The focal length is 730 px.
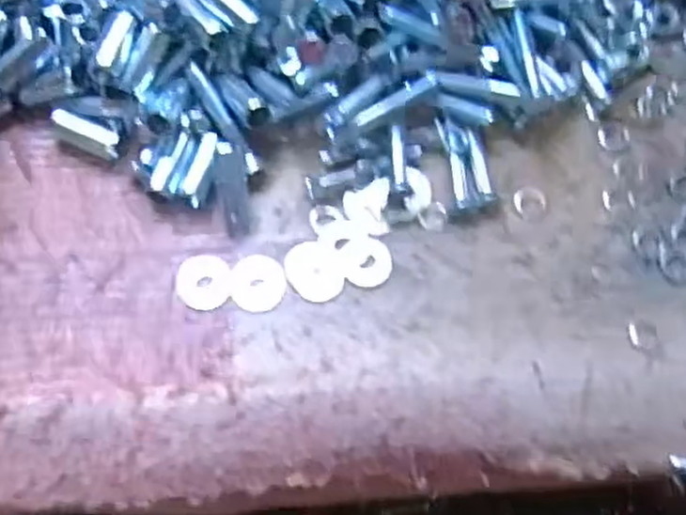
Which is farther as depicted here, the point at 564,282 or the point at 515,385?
the point at 564,282

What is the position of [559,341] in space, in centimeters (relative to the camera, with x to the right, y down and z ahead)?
(9.0, 3.5, 30.4)

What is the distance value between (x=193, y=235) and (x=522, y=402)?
16.1cm

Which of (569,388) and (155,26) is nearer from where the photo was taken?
(569,388)

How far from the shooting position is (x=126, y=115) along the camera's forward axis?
13.36 inches

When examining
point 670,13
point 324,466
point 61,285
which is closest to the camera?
point 324,466

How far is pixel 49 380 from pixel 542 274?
213 mm

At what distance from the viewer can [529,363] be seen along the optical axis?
0.965 feet

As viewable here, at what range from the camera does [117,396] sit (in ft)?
0.956

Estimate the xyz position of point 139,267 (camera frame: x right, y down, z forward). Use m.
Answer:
(-0.090, 0.004, 0.323)

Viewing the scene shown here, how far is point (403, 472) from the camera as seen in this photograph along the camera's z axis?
0.933 feet

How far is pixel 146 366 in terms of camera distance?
0.298 meters

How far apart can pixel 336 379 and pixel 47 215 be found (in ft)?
0.510

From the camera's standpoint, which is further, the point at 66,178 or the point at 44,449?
the point at 66,178

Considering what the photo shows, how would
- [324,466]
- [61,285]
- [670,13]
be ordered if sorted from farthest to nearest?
[670,13]
[61,285]
[324,466]

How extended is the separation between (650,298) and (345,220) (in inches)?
5.44

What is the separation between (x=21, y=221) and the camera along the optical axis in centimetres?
33.2

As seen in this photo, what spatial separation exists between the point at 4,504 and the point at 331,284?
157 millimetres

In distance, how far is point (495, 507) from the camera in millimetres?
687

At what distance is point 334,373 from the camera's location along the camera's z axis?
0.957ft

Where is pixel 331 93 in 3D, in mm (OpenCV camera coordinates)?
(-5, -75, 331)

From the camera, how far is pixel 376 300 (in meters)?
0.317
